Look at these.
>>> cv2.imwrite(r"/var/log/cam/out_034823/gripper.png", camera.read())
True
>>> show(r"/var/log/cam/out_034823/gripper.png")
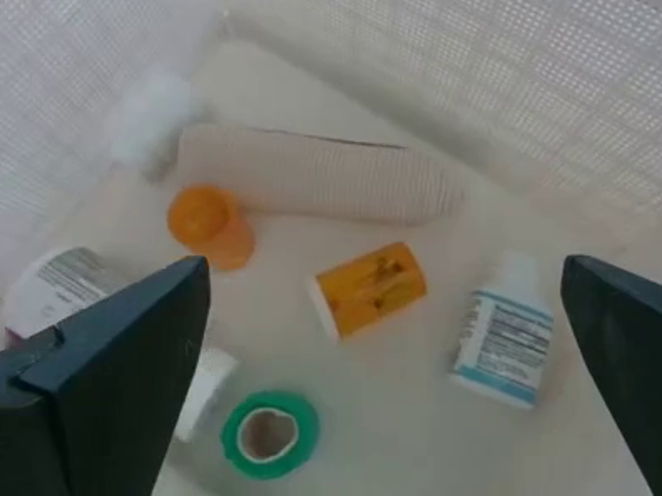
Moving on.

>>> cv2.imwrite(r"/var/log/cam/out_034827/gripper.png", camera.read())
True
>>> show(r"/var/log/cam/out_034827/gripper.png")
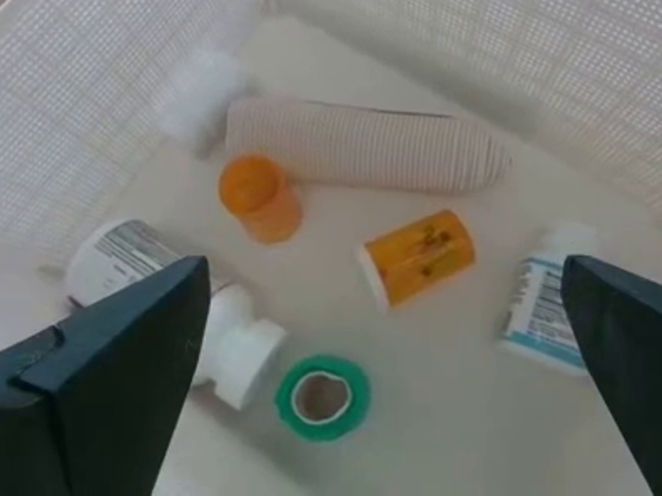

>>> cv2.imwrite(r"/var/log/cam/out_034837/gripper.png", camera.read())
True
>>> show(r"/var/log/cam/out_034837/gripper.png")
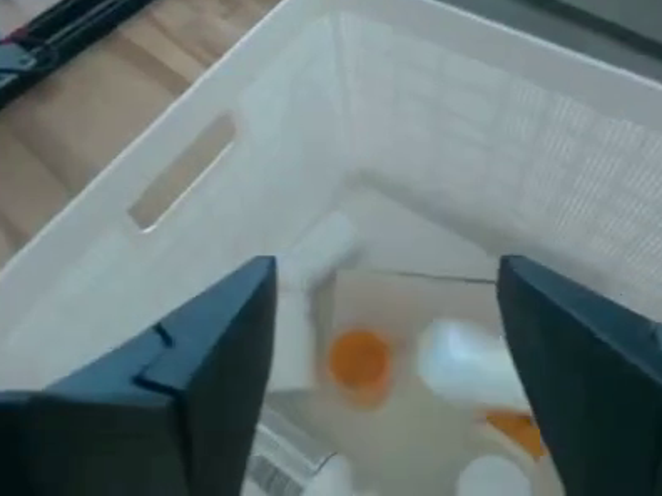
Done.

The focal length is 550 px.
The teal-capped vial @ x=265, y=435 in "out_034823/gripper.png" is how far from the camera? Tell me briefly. Approximately 31.2 centimeters.
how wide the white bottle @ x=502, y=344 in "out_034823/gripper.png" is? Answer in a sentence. I'd put it at 5.1 centimeters.
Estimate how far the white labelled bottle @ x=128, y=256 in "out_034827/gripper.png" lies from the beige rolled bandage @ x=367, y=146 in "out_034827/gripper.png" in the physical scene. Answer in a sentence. My estimate is 16.6 centimeters.
